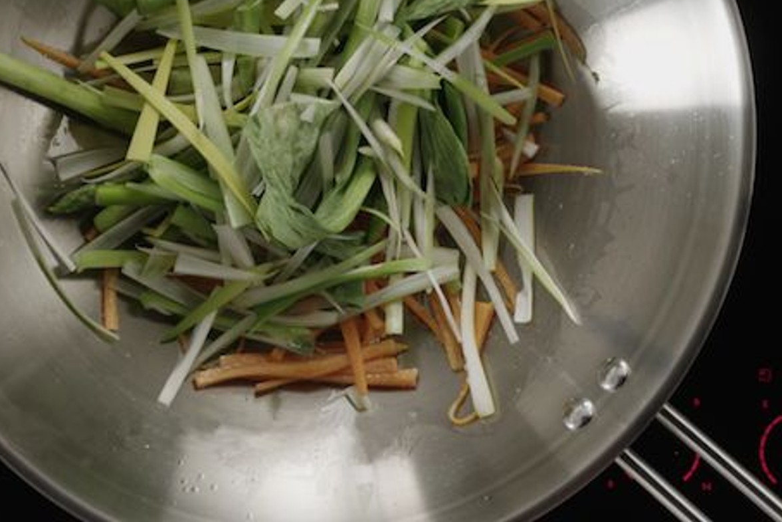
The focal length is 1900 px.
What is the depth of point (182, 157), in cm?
76.9
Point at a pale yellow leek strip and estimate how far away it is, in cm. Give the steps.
Pixel: (187, 132)
Edges: (105, 52), (254, 217)
Size in pixels = √((254 − 105)² + (217 − 52)²) = 222 px
Actual size ≈ 8.8 cm
Distance from the camera = focal length × actual size / size in pixels = 1900 × 8.8 / 222 = 75.3 cm
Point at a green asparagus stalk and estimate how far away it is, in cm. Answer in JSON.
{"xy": [39, 82], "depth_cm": 75.5}
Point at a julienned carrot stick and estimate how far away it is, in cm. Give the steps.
Pixel: (295, 366)
Edges: (194, 382), (407, 348)
Size in pixels = √((407 − 194)² + (382 − 348)²) = 216 px
Actual size ≈ 8.7 cm
Distance from the camera = focal length × actual size / size in pixels = 1900 × 8.7 / 216 = 76.5 cm
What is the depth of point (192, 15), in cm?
77.7
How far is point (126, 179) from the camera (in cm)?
77.3
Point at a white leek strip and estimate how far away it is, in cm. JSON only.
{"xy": [210, 110], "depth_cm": 76.2}
